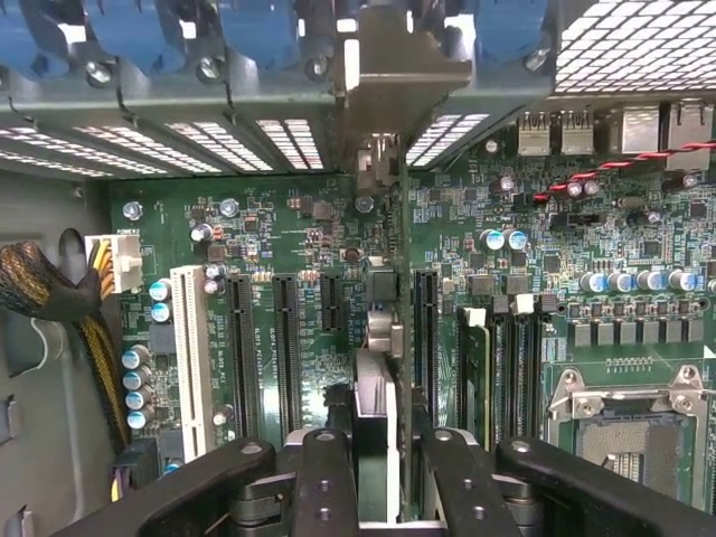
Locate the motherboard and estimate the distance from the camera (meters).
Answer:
(302, 324), 0.197 meters

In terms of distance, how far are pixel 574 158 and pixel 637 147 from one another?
28 mm

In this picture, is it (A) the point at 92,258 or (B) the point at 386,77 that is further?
(A) the point at 92,258

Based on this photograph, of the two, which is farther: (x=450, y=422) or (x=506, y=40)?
(x=450, y=422)

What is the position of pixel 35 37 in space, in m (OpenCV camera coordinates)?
(-0.052, -0.038, 0.070)

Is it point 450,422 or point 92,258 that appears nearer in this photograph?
point 92,258

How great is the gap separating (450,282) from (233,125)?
0.124 meters

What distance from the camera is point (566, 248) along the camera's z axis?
0.196 metres

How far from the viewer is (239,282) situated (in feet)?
0.619

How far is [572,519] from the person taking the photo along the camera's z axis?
0.090 metres

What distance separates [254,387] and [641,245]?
186mm

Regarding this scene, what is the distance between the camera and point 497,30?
0.237 ft

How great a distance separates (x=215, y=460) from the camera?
9.6 centimetres

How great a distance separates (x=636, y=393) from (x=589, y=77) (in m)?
0.141

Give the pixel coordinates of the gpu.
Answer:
[377,369]

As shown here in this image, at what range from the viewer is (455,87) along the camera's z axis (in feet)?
0.269

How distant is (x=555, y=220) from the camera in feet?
0.629

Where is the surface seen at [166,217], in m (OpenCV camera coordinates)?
(-0.083, -0.025, 0.191)

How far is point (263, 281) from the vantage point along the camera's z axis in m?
0.194
